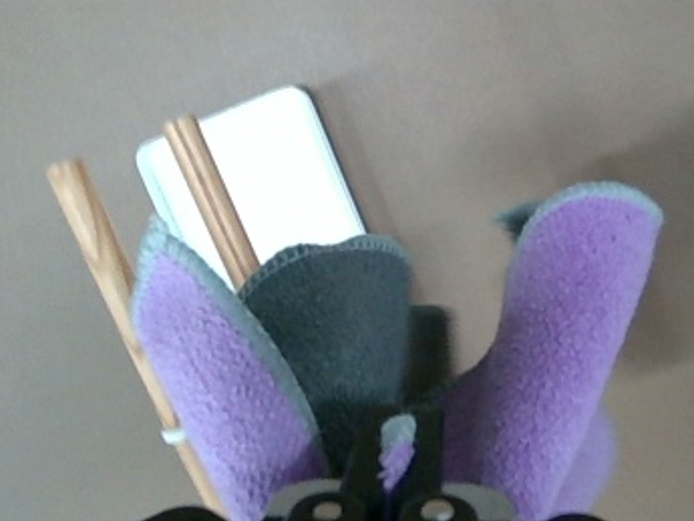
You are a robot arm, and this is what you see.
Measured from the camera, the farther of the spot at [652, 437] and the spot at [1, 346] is the spot at [1, 346].
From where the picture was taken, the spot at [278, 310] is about 207 millimetres away.
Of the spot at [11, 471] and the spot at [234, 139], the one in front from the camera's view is the spot at [234, 139].
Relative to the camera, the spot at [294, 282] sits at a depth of 210 millimetres.
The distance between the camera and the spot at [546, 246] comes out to 171 millimetres.
